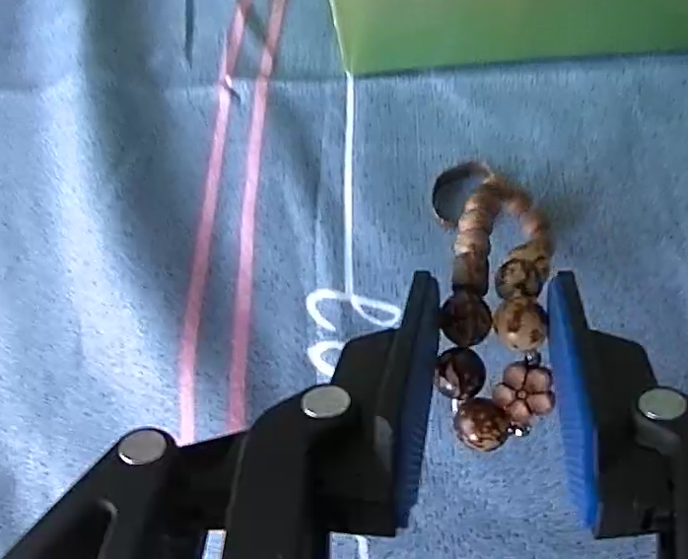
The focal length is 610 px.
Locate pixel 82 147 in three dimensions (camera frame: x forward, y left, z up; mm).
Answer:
(204, 97, 42)

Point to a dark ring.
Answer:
(453,190)

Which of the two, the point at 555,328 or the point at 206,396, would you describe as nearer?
the point at 555,328

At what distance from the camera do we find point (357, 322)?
16.5 centimetres

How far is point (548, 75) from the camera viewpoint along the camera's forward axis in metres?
0.184

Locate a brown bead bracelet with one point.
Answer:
(496, 299)

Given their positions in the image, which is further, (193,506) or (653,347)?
(653,347)

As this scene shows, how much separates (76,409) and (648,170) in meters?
0.188

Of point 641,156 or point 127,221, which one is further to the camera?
point 127,221

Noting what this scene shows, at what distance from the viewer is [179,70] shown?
8.37 inches

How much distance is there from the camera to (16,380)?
0.579 ft

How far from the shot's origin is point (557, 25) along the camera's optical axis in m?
0.167

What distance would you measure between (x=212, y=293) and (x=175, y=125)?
65 mm

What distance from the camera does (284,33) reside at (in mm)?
211

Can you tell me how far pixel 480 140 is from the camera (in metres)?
0.179

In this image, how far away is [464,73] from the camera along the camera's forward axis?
0.190 meters

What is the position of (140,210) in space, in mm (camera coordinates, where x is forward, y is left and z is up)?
(190, 67, 19)

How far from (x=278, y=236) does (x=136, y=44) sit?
109 mm

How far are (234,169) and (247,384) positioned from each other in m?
0.069
